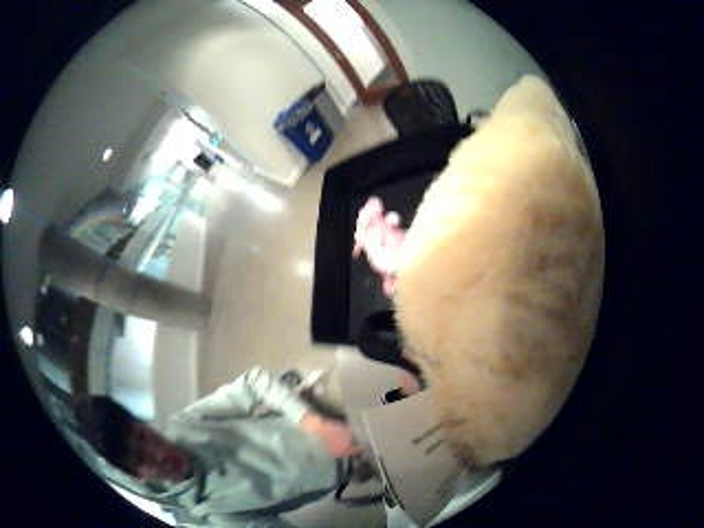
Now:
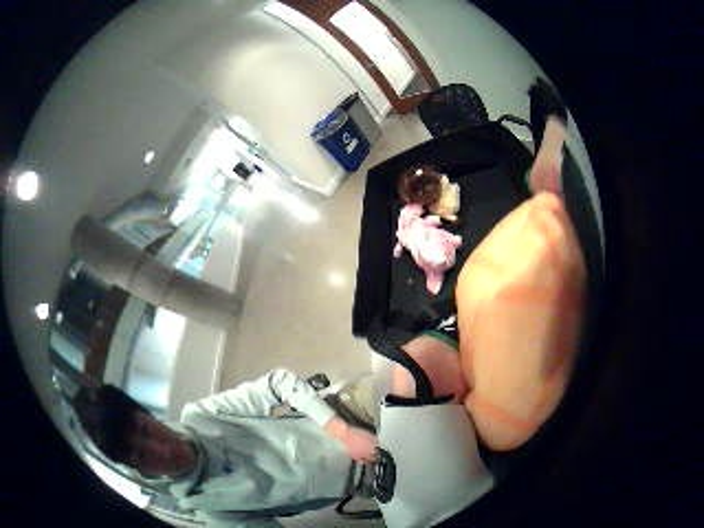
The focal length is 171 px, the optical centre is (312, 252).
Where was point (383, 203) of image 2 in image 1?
[341, 204]
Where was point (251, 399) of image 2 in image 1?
[232, 401]
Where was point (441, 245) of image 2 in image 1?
[397, 249]
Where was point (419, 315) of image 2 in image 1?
[379, 316]
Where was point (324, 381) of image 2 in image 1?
[296, 378]
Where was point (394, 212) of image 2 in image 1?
[353, 215]
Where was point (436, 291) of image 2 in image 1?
[391, 295]
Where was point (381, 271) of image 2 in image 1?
[340, 271]
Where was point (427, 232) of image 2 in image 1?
[385, 233]
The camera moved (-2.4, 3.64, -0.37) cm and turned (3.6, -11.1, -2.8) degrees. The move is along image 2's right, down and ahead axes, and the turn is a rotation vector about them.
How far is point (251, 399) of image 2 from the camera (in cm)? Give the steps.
Match in image 1: (232, 401)
Lens distortion: too large to triangulate
Depth by eye ≈ 42.0 cm
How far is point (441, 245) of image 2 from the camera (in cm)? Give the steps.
Match in image 1: (397, 249)
Lens distortion: too large to triangulate
Depth by eye ≈ 25.7 cm
